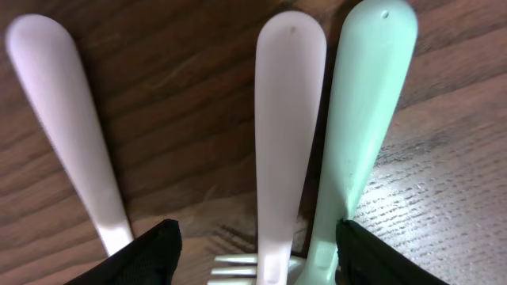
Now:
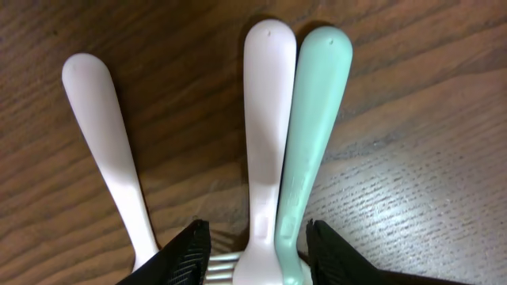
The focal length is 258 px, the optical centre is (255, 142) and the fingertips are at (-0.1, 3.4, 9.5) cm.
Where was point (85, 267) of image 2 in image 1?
[55, 281]
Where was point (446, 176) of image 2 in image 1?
[502, 191]
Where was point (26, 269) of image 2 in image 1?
out of view
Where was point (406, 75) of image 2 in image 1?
[470, 59]
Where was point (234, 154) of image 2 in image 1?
[238, 154]
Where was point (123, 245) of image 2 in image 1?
[99, 257]
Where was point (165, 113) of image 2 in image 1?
[150, 99]
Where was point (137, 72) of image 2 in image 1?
[112, 43]
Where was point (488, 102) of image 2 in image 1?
out of view
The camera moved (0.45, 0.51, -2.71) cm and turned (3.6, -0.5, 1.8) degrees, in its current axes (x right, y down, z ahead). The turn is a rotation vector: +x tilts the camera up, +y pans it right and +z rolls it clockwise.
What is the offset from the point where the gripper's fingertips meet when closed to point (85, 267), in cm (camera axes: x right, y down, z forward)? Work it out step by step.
Match in image 1: (55, 281)
Lens distortion: small
Corrected for the turn = (55, 281) rotated by (-3.6, 0.5, -1.8) degrees = (56, 308)
Parallax in y = 308 - 267 = 41 px
Pixels from centre = 308 - 142 = 166 px
Depth = (focal length · move down - pixels from centre · move ahead) / parallax = (258 · 0.51 - 166 · (-2.71)) / 41 = (131.58 - (-449.86)) / 41 = 581.44 / 41 = 14.2 cm
Right of the camera ≈ -9.5 cm
Down from the camera ≈ 7.0 cm
From the fingertips = (right, down, depth) - fingertips = (-9.5, 7.0, 14.2) - (-0.1, 3.4, 9.5) = (-9.4, 3.6, 4.7) cm
If I closed now, would that point be between the fingertips? no
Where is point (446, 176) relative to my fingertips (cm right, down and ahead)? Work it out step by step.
Match in image 1: (502, 191)
Lens distortion: small
Corrected for the turn = (502, 191) rotated by (-3.6, 0.5, -1.8) degrees = (511, 200)
Parallax in x = 511 - 446 = 65 px
Pixels from centre = 511 - 255 = 256 px
Depth = (focal length · move right - pixels from centre · move ahead) / parallax = (258 · 0.45 - 256 · (-2.71)) / 65 = (116.1 - (-693.76)) / 65 = 809.86 / 65 = 12.5 cm
Right of the camera ≈ 9.4 cm
Down from the camera ≈ 1.7 cm
From the fingertips = (right, down, depth) - fingertips = (9.4, 1.7, 12.5) - (-0.1, 3.4, 9.5) = (9.5, -1.7, 3.0) cm
If I closed now, would that point be between the fingertips? no
